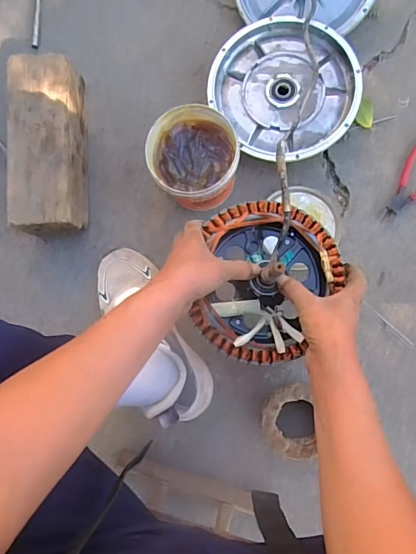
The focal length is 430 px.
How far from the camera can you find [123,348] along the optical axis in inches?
15.00

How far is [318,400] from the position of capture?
1.360ft

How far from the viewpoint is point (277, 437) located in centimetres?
59.2

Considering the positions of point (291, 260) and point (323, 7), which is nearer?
point (291, 260)

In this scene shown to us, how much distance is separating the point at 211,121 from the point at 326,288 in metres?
0.272

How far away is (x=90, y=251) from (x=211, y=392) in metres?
0.287

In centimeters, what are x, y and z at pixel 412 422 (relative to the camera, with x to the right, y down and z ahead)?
(29.2, 20.8, 62.1)

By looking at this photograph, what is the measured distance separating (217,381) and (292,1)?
594 mm

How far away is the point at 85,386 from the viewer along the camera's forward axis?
35.3 centimetres

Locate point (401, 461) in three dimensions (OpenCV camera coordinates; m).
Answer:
(0.273, 0.262, 0.614)

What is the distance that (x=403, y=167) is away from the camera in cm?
64.7

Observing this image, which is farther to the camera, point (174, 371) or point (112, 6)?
point (112, 6)

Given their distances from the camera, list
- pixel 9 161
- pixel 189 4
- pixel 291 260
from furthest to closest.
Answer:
1. pixel 189 4
2. pixel 9 161
3. pixel 291 260

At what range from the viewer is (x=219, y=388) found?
0.651 m

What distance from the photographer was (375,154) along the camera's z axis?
0.656 m

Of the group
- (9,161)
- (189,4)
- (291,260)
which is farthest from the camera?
(189,4)

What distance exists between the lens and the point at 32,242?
687 millimetres

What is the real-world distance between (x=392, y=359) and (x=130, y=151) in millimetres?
509

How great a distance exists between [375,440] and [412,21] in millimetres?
637

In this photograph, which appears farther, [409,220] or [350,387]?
[409,220]

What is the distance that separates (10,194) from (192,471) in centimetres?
47.4

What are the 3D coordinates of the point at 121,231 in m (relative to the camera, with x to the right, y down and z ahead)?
(-0.137, -0.072, 0.685)

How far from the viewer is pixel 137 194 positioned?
2.254ft
